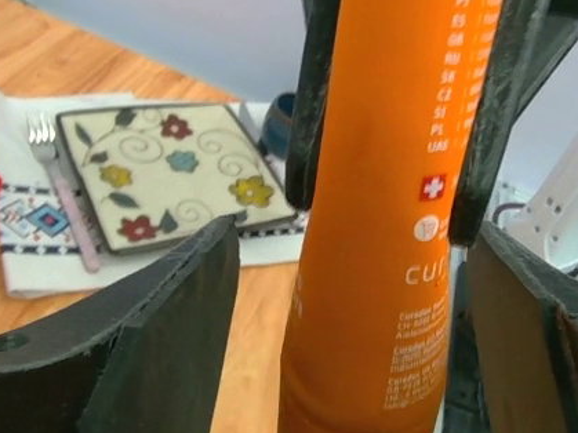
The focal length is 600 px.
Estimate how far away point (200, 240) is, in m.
0.123
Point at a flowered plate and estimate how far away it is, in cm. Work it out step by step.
Pixel: (173, 170)
Edge pixels: (82, 185), (257, 151)
Size in pixels = √((257 - 82)² + (185 - 151)²) = 178 px
Actual size ≈ 20.6 cm
Distance from the camera = focal length × actual size / size in pixels = 600 × 20.6 / 178 = 69.4 cm
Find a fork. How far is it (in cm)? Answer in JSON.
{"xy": [43, 133], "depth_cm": 64.3}
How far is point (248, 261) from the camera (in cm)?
62.1
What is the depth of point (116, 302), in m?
0.090
